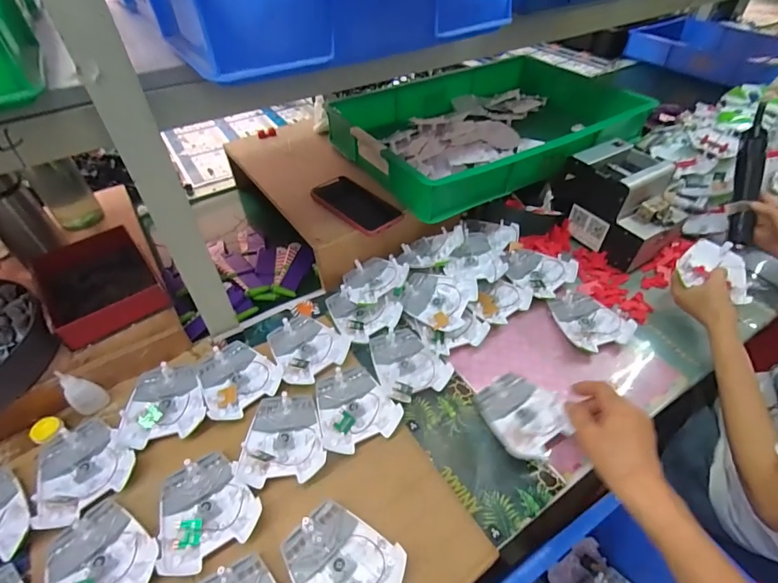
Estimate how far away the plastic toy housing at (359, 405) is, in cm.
52.5
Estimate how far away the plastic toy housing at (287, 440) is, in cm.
49.7
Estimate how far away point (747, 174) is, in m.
0.67
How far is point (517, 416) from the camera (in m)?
0.50
